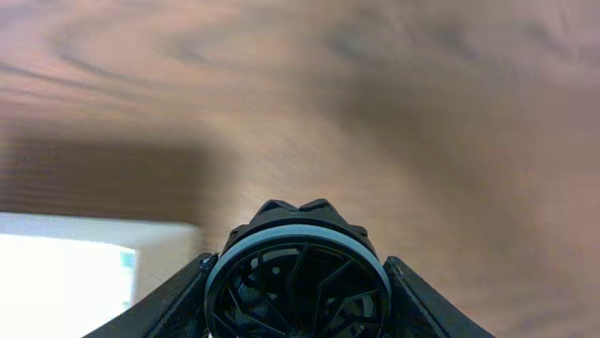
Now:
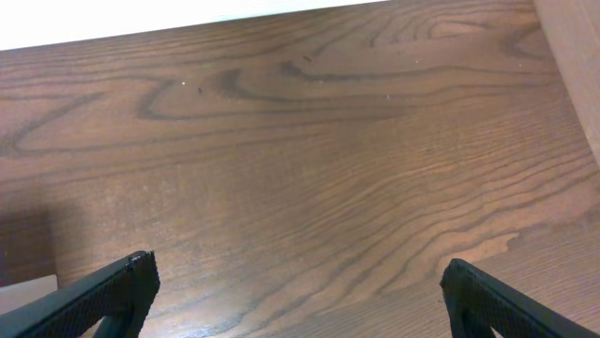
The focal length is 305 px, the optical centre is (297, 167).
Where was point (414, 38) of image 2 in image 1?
out of view
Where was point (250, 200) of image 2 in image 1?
[443, 191]
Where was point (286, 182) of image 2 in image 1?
[495, 182]
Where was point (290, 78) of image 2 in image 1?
[534, 45]
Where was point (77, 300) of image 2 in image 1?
on the gripper
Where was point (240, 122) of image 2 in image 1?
[454, 88]
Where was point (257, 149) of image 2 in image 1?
[467, 129]
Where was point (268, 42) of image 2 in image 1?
out of view
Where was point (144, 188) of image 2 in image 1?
[319, 137]
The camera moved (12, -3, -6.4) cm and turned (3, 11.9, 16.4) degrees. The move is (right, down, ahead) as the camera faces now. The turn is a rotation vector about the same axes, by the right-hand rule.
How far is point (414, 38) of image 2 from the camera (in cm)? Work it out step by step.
Match in image 1: out of view, so can't triangulate
Depth by eye ≈ 40.2 cm
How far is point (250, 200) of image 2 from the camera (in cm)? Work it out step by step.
Match in image 1: (443, 191)
Lens distortion: small
With the camera's turn undone = (443, 191) rotated by (-3, -11.9, -16.4) degrees = (375, 174)
Parallax in x = 375 - 250 = 125 px
Pixels from centre = 375 - 297 = 78 px
Depth = (focal length × move right - pixels from centre × move ahead) / parallax = (305 × 12 - 78 × (-6.4)) / 125 = (3660 - (-499.2)) / 125 = 4159.2 / 125 = 33.3 cm
